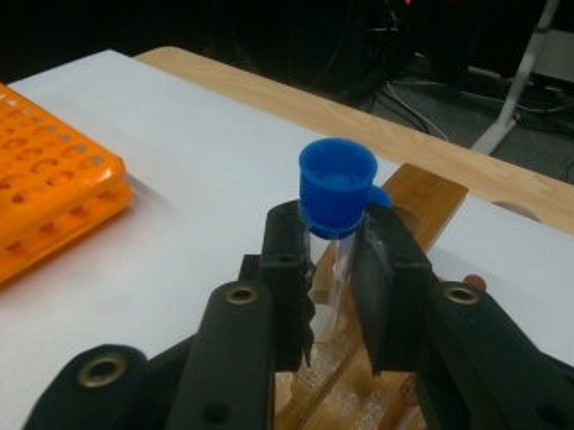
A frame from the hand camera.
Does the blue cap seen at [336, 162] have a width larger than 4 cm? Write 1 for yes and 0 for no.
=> 0
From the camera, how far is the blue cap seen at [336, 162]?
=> 7.5 cm.
